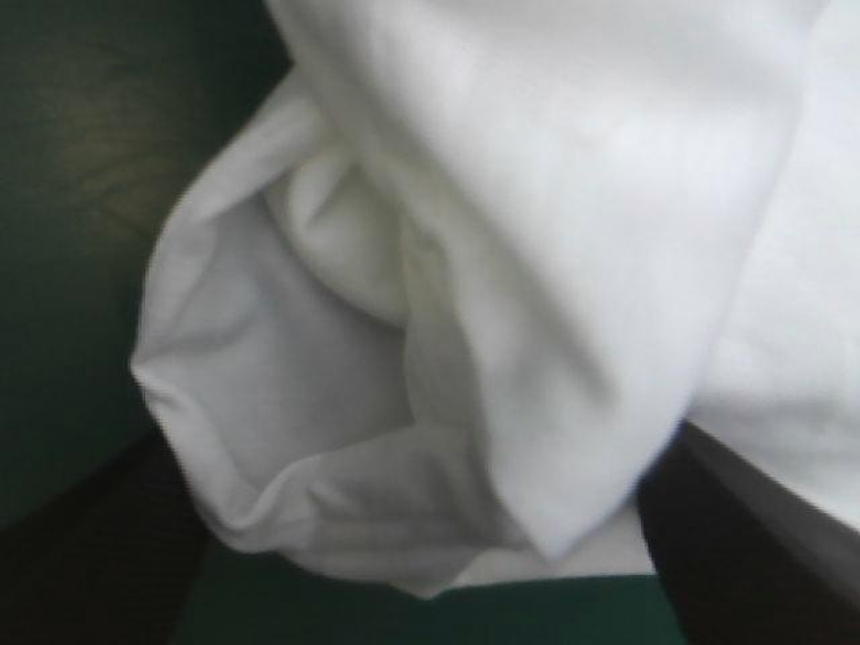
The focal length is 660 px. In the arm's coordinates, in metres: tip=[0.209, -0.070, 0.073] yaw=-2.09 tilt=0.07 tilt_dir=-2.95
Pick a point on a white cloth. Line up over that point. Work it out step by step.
White cloth: pixel (530, 235)
Where the gripper would land: (433, 463)
Gap right in the image: about 0.012 m
Gap up in the image: about 0.049 m
Image right, in the arm's axes = (cos(yaw), sin(yaw)) = (cos(-2.09), sin(-2.09)) = (-0.496, -0.868)
Image up, in the arm's axes = (-sin(yaw), cos(yaw)) = (0.868, -0.496)
Move = gap right * image right + gap up * image up = 0.012 * (-0.496, -0.868) + 0.049 * (0.868, -0.496) = (0.037, -0.035) m
New position = tip + move = (0.209, -0.070) + (0.037, -0.035) = (0.246, -0.105) m
Length of the move = sqrt(0.037^2 + (-0.035)^2) = 0.051 m
Already lined up (within 0.02 m)? 0.051 >= 0.02, so no
